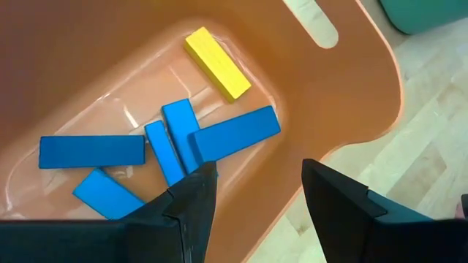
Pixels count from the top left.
- Imagine wiping the image blank with a sideways stroke beginning at the right border. Does the orange bin at [96, 64] vanish ahead of the centre point?
- no
- Spin the picture a full turn in its own plane. Which side of the yellow bar at [215, 62] is the blue bar at [67, 152] on then, left or right?
- left
- Relative to the blue bar at [67, 152], is the camera's pointing error a rightward one?
- yes
- Which image direction, left or right, takes a centred tool away from the orange bin at [96, 64]?
- right
